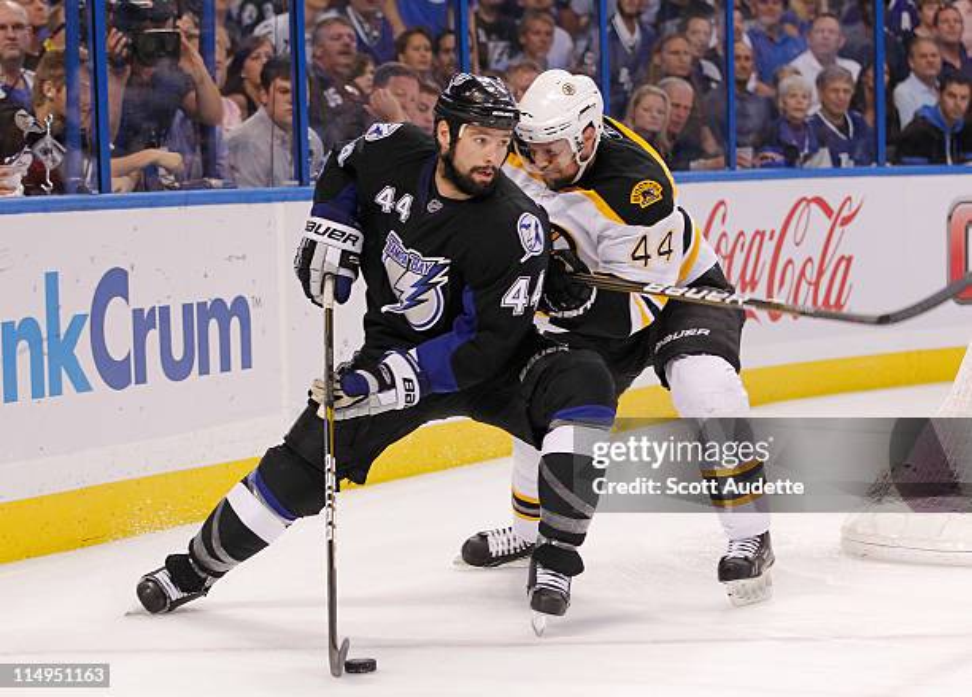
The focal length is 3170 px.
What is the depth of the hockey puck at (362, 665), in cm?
570.1
